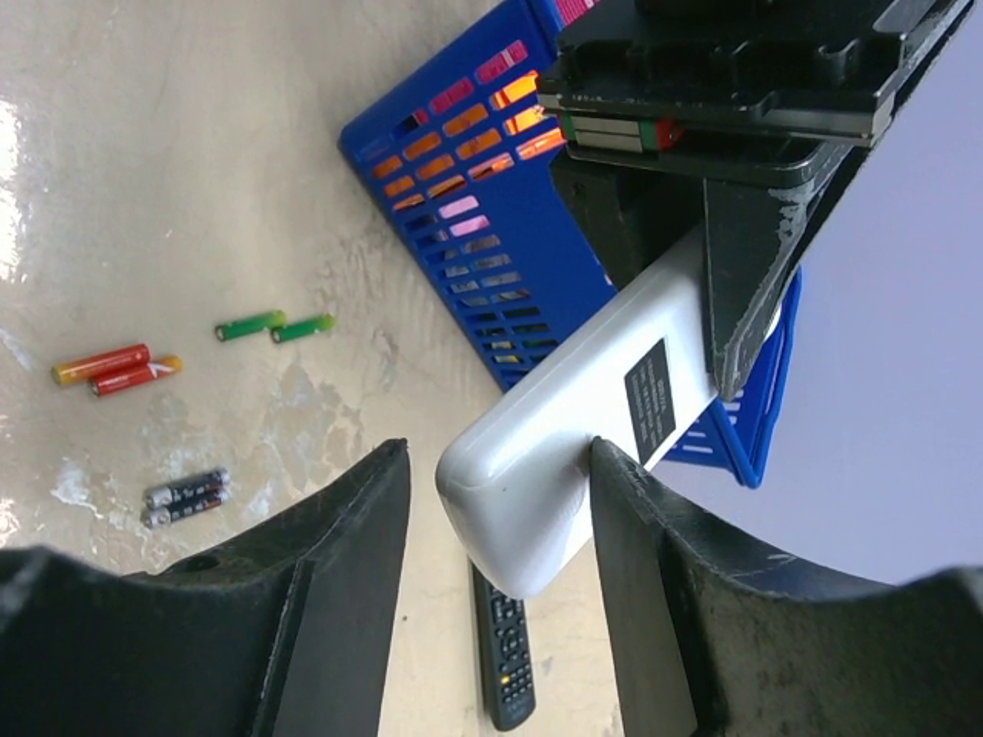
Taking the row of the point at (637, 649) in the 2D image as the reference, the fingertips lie above it.
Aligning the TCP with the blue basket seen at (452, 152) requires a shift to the left.
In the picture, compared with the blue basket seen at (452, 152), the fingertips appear lower.
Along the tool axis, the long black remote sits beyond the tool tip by 0.072 m.
